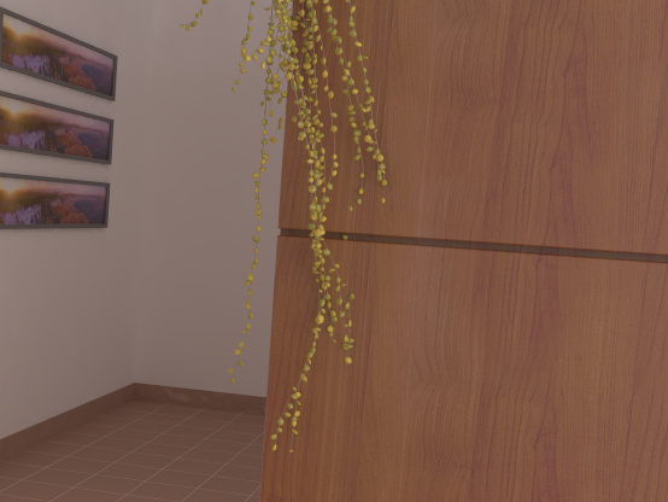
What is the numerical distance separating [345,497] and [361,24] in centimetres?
67

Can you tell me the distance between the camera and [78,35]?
5306mm

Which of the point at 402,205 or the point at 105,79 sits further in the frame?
the point at 105,79

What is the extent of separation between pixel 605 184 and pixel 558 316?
0.19 meters

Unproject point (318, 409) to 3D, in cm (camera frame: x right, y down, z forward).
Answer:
(-2, 23, 153)

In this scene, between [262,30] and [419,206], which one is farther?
[262,30]

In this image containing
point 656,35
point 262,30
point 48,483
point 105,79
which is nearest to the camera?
point 656,35

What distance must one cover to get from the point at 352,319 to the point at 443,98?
0.33 metres

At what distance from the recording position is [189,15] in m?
6.40

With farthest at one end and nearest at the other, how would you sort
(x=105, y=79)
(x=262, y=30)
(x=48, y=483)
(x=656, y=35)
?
(x=262, y=30), (x=105, y=79), (x=48, y=483), (x=656, y=35)

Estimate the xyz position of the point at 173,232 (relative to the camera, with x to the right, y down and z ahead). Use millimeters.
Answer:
(-979, -114, 6456)

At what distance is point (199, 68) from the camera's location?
640 centimetres

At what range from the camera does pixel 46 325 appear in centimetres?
516

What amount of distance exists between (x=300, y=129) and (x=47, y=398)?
13.4 feet

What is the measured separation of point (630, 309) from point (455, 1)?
0.47 meters

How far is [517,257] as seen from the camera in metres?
1.48

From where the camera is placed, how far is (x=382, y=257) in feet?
4.95

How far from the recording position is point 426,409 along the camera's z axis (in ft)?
4.94

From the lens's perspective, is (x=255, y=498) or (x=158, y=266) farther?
(x=158, y=266)

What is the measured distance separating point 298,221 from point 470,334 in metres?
0.29

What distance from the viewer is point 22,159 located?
4772 millimetres

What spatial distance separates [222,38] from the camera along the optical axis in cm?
637

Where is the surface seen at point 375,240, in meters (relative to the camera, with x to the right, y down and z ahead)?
(0.06, -0.01, 1.53)
